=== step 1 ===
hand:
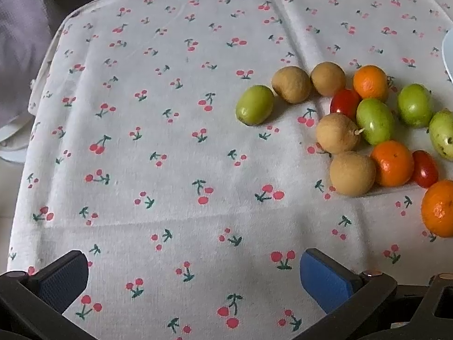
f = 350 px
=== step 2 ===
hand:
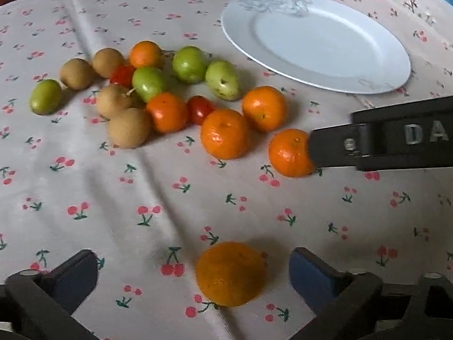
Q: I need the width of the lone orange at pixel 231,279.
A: 3.7 centimetres
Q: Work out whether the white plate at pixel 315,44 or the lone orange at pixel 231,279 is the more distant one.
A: The white plate
